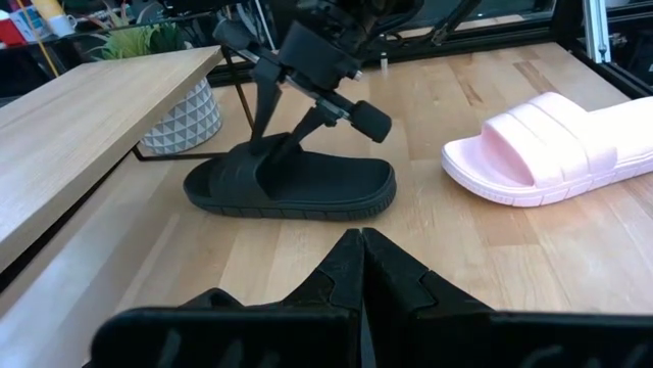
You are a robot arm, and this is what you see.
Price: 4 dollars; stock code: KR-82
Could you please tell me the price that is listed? The listed price is 4 dollars.
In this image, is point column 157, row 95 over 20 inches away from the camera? Nope.
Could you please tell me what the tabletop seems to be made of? The tabletop seems to be made of light-coloured wood.
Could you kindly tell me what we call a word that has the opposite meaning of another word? A word with the opposite meaning is called an antonym.
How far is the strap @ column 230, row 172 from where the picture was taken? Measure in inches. 13.3 inches.
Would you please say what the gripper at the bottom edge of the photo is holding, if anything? Nothing that can be seen
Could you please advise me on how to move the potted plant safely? Please keep the pot upright and hold it firmly by its sides so that it doesn't tip over.
